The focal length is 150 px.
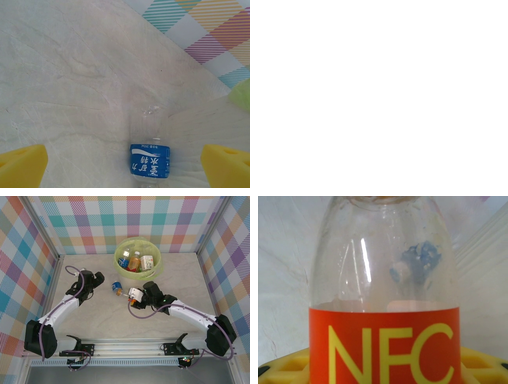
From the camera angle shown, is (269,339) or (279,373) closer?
(279,373)

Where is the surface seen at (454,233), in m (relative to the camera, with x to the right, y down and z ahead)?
(0.185, -0.144, 0.385)

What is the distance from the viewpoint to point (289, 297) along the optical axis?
0.23 metres

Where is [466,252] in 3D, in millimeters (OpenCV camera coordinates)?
(204, -91, 365)

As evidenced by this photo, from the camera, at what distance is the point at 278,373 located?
0.06 metres

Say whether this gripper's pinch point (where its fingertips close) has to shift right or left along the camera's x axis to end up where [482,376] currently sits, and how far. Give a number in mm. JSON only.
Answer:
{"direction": "right", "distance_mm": 35}

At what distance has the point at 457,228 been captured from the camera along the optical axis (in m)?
0.40

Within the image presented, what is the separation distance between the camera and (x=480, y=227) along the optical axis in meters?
0.42

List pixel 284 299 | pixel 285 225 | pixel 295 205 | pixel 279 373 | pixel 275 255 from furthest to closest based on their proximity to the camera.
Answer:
pixel 295 205
pixel 285 225
pixel 275 255
pixel 284 299
pixel 279 373

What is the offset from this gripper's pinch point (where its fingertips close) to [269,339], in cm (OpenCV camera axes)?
(-14.9, 3.0, 10.9)

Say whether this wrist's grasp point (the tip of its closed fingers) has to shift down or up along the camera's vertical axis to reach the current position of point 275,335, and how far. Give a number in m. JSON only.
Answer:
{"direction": "down", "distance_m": 0.025}

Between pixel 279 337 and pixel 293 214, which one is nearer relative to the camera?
pixel 279 337

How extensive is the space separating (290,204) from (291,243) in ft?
0.29

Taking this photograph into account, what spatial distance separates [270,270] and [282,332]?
0.10 metres

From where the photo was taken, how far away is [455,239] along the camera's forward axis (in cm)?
37.8

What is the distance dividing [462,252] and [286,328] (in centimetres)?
38.9

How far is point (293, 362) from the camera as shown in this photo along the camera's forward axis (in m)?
0.07

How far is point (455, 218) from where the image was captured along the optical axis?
41.1cm

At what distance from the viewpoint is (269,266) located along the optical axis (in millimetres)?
237

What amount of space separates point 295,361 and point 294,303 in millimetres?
185

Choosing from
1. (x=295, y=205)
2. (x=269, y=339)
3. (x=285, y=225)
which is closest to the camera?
(x=269, y=339)

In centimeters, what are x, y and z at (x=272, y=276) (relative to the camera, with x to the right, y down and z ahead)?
(-16.6, -2.1, 23.2)

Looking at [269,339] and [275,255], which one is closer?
[269,339]

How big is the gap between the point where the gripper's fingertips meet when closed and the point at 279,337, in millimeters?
181

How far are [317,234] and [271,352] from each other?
202 mm

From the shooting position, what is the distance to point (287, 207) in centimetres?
28.4

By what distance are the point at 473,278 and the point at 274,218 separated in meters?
0.40
